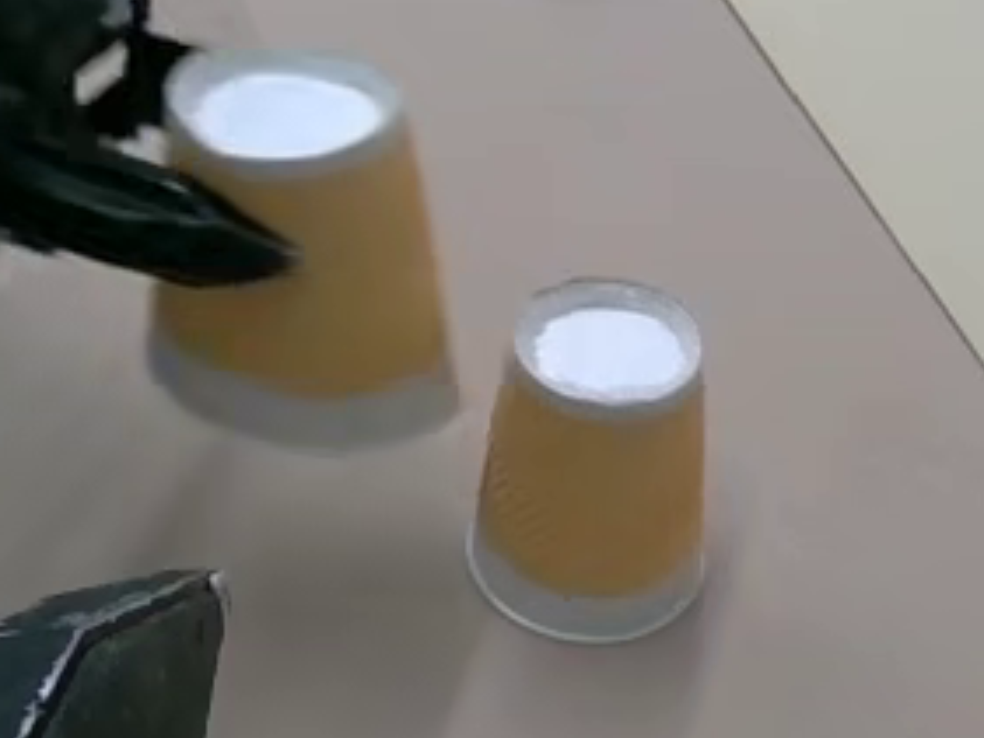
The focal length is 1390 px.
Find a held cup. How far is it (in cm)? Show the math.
Location: (299, 225)
Edge pixels: (304, 57), (304, 445)
Size in the image = 445 - 57 = 388 px
Physical size ≈ 10.4 cm
Depth = focal length × physical size / size in the image = 1390 × 10.4 / 388 = 37.3 cm
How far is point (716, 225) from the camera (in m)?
0.545
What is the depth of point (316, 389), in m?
0.380
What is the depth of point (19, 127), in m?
0.320
